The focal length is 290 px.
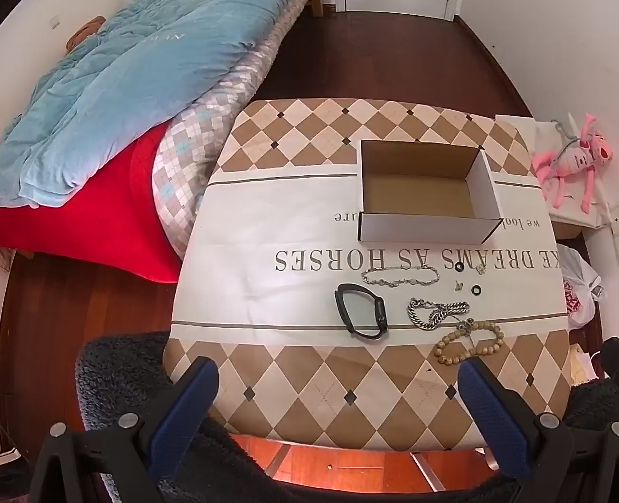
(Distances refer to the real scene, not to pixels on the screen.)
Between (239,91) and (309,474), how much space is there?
0.972 metres

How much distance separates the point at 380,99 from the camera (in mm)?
1174

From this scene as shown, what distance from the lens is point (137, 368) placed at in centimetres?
28.8

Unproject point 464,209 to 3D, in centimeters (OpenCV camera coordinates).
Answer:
(22.5, -6.5, 38.2)

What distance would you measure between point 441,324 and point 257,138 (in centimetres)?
42.5

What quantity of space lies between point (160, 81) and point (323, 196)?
39.0 centimetres

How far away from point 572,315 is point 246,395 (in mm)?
839

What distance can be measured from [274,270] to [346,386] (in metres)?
0.174

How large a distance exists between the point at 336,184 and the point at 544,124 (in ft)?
3.076

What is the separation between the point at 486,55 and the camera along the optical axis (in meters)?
1.276

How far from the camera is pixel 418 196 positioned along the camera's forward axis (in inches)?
15.82

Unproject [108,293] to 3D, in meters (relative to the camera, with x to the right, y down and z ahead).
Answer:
(-0.777, 0.143, 0.917)

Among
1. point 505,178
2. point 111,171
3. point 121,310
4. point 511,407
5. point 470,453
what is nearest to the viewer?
point 511,407

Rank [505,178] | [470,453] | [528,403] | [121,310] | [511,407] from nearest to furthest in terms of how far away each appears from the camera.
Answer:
[511,407] < [528,403] < [505,178] < [470,453] < [121,310]

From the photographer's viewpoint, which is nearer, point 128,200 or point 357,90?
point 128,200

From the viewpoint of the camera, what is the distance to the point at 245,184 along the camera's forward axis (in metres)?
0.451

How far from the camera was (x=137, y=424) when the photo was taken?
63 mm

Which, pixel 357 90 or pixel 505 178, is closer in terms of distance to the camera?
pixel 505 178

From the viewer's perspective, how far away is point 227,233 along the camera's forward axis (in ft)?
1.364

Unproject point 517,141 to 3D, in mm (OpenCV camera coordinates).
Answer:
(401, -228, 438)

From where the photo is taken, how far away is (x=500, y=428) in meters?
0.063

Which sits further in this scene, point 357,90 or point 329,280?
point 357,90

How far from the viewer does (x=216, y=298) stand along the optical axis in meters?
0.375
